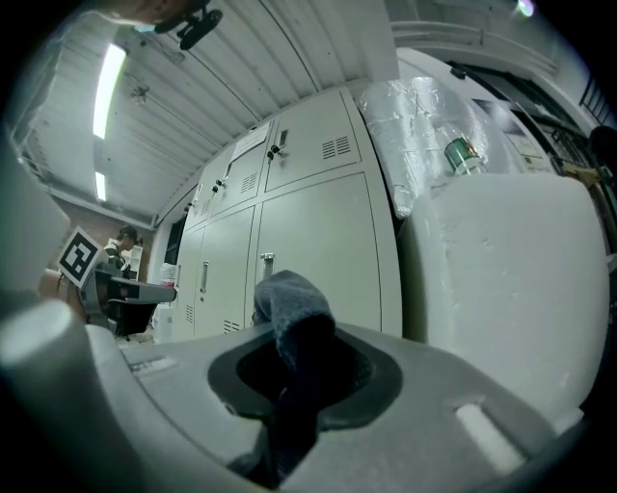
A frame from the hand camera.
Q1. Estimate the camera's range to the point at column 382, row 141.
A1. 0.335 metres

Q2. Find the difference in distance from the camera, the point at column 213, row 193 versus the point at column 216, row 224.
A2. 0.092 metres

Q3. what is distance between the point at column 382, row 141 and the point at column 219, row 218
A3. 0.585 metres

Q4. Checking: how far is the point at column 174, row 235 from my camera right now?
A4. 2.967 metres

